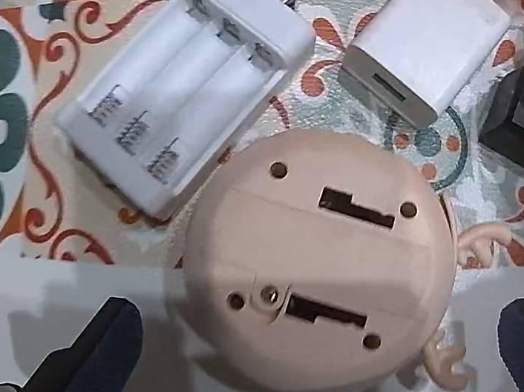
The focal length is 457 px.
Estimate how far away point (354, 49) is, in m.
0.132
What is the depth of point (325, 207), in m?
0.110
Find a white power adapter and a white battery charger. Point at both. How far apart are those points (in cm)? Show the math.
White power adapter: pixel (425, 51), depth ≈ 13.0 cm
White battery charger: pixel (184, 88), depth ≈ 13.6 cm
Offset in the image plane ≈ 7.4 cm
Depth offset = 13.6 - 13.0 = 0.6 cm
Distance = √(offset in the image plane² + depth offset²) = √(7.4² + 0.6²) = 7.4 cm
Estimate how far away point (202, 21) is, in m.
0.138
